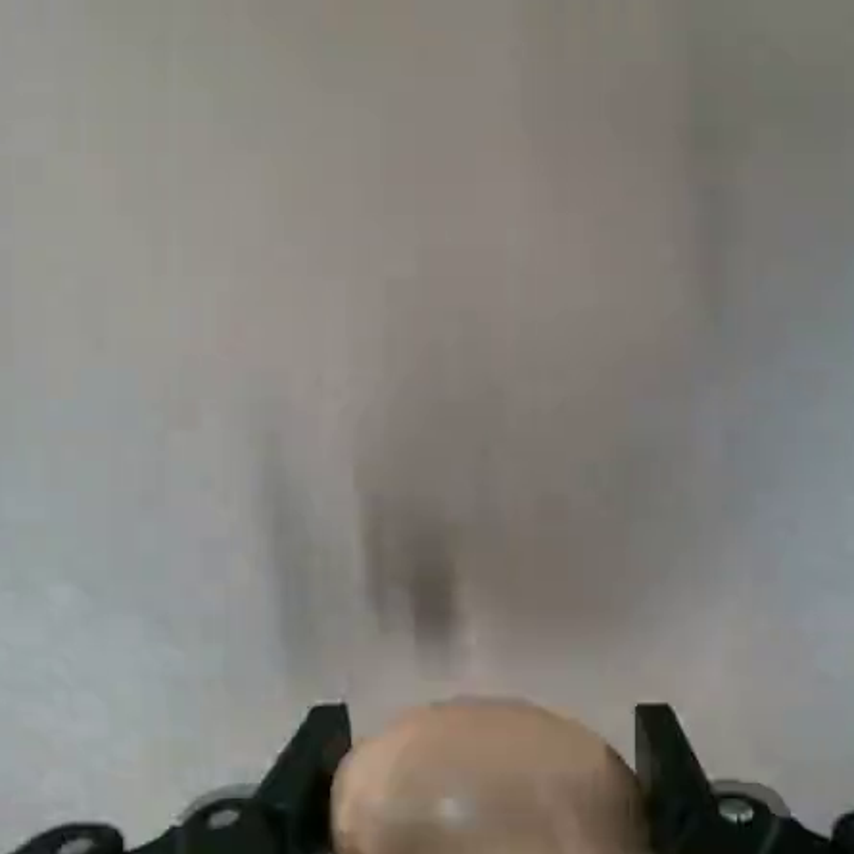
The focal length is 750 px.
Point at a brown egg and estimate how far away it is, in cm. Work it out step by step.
Location: (484, 806)
Edges: (332, 809), (641, 809)
Span in the image = 641 − 332 = 309 px
True span ≈ 5.3 cm
Distance from the camera = focal length × true span ÷ span in the image = 750 × 5.3 ÷ 309 = 12.9 cm
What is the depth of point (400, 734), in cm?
13.0
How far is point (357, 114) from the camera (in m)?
0.167
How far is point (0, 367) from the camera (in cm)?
16.3
